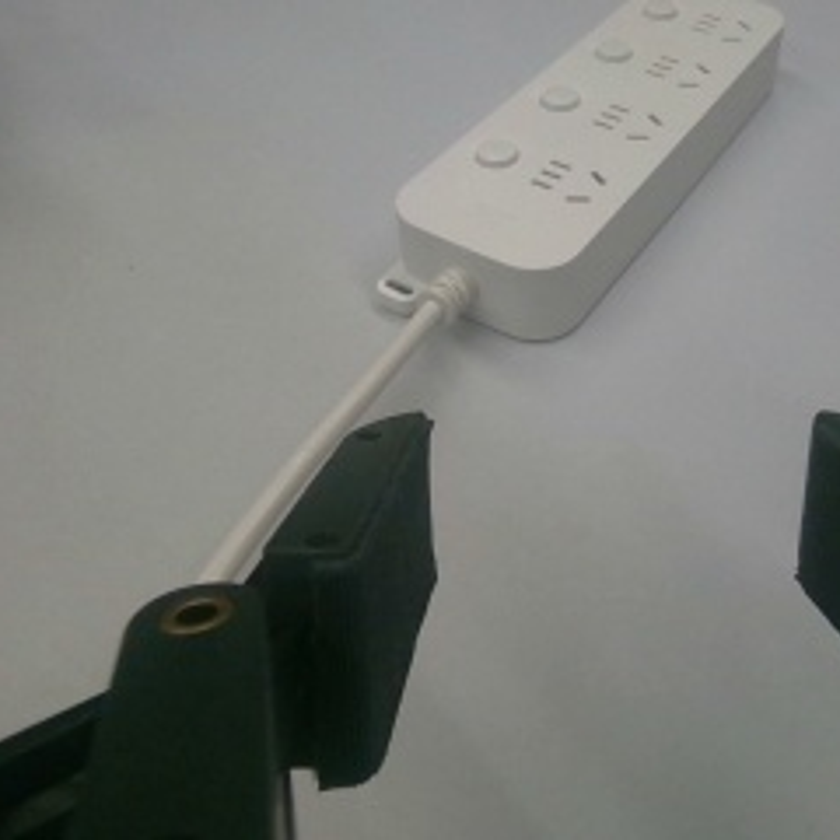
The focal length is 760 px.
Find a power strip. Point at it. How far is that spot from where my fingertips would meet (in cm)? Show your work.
Where the fingertips would meet: at (594, 463), depth ≈ 11.2 cm
Power strip: at (533, 211), depth ≈ 24.3 cm
Ahead = object depth − fingertip depth = 24.3 − 11.2 = 13.1 cm
Right of the fingertips ≈ -0.9 cm
Down from the fingertips ≈ -7.3 cm
Straight-line distance = √(ahead² + right² + down²) = √(13.1² + (-0.9)² + (-7.3)²) = 15.0 cm
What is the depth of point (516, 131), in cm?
27.3
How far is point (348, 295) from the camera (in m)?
0.265
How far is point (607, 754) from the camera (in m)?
0.173
